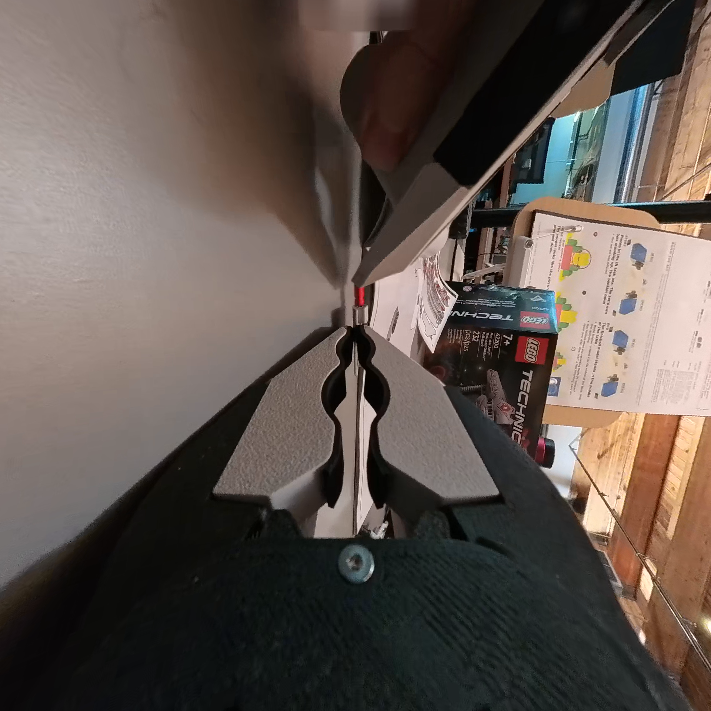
the silver cross-head screw seen at (356, 572) camera distance ... 0.05 m
which farther the point at (346, 102) or the point at (5, 87) ... The point at (346, 102)
camera-to-point at (184, 59) distance ... 0.07 m
the point at (653, 643) distance from lens ... 3.64 m
nearest to cam (the point at (703, 626)|the point at (129, 299)) ... The point at (129, 299)
the point at (491, 550) camera range ... 0.05 m
distance from the point at (5, 87) to the silver cross-head screw seen at (356, 572) ... 0.09 m
